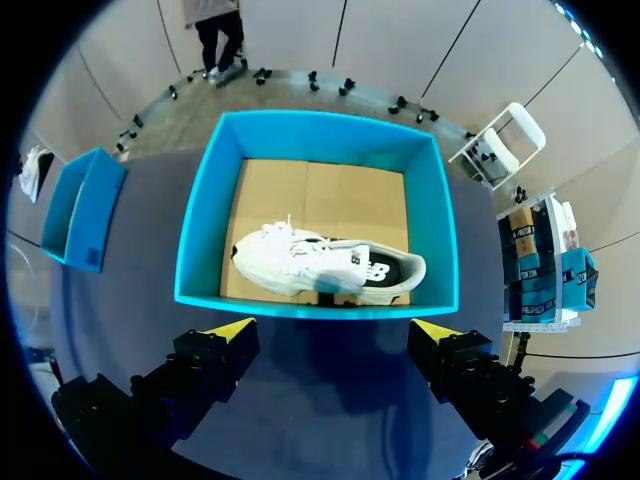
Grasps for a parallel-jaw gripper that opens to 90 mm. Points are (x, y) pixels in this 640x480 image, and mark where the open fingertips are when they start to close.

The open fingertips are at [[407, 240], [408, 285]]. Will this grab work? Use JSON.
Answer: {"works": false, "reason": "off_balance"}

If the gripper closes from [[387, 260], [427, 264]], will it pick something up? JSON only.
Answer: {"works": true}

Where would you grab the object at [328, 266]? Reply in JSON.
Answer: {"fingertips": [[335, 295], [348, 236]]}

